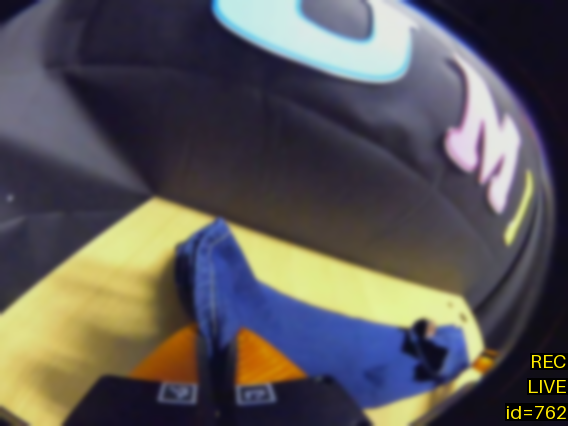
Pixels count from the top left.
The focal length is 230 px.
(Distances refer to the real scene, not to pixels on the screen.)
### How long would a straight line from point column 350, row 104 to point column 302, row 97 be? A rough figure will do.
Approximately 0.07 m.

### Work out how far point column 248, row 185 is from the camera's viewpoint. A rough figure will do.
Looks like 0.39 m.

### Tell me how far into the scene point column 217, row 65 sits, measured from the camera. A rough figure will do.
That's 0.24 m.

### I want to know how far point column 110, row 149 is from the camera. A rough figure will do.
It's 0.31 m away.

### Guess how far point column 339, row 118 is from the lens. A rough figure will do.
About 0.29 m from the camera.

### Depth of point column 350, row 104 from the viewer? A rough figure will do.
0.28 m, roughly.

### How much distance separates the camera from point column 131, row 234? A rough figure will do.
It's roughly 0.30 m from the lens.

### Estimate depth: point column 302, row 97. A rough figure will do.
I'd say 0.27 m.

